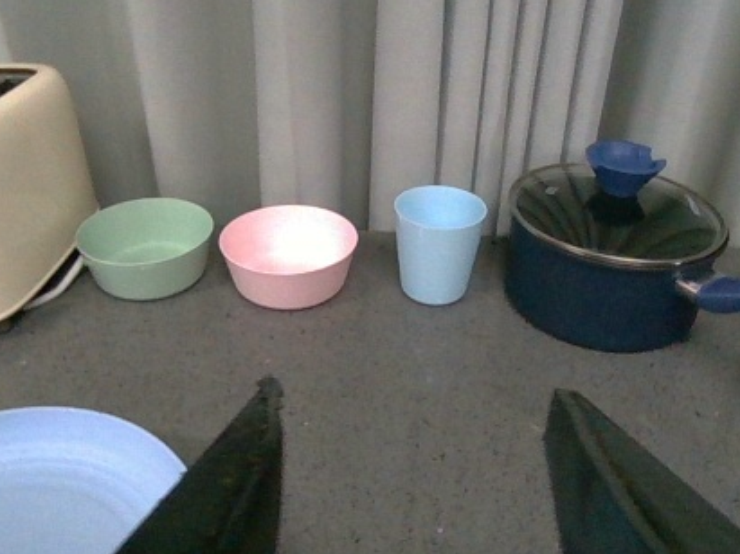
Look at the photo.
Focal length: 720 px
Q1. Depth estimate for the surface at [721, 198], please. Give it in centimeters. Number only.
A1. 71.5

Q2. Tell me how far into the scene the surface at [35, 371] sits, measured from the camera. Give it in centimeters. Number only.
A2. 52.2

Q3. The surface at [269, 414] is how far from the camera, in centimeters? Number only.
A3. 9.2

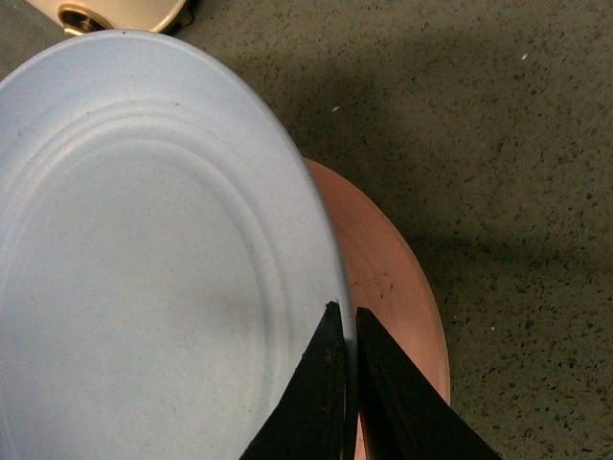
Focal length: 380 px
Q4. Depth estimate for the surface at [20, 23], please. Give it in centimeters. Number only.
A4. 40.9

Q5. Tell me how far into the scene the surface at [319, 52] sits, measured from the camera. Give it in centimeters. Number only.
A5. 24.5

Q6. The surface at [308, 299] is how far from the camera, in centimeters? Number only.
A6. 11.7

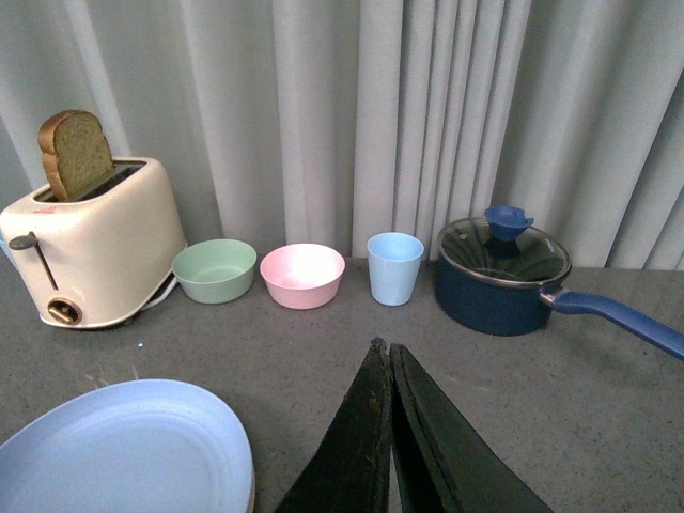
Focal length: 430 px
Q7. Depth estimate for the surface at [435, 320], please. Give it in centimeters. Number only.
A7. 56.2

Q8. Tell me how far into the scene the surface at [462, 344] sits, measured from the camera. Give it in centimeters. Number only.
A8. 52.4

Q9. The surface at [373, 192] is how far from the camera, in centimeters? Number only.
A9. 62.5

